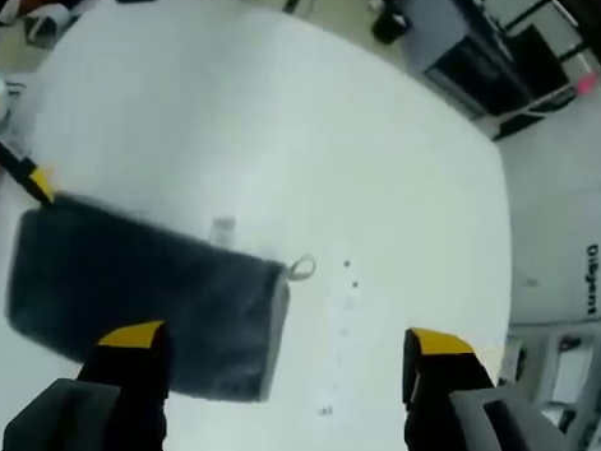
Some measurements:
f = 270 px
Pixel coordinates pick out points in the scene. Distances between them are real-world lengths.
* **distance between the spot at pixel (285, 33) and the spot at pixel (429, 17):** 204.1 cm
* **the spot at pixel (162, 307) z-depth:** 25.5 cm
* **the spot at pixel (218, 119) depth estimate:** 34.4 cm
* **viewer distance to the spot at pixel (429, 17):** 153.0 cm
